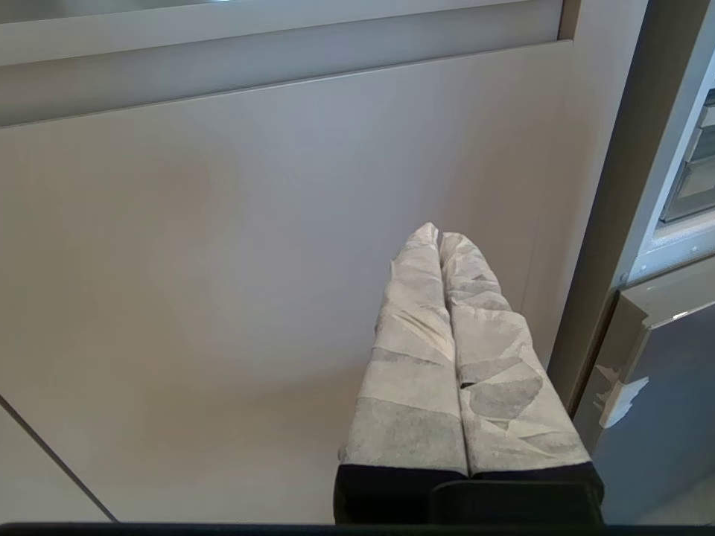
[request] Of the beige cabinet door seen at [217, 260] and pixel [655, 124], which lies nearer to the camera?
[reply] The beige cabinet door seen at [217, 260] is closest.
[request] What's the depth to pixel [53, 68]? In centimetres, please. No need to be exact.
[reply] The camera is 27cm from pixel [53, 68].
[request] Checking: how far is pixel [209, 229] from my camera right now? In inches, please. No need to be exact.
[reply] 14in.
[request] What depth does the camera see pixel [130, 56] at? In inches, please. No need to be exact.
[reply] Its depth is about 11in.
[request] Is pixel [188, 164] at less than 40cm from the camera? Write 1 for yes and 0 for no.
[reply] 1
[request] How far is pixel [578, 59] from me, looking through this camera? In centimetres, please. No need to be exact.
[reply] Somewhere near 37cm.
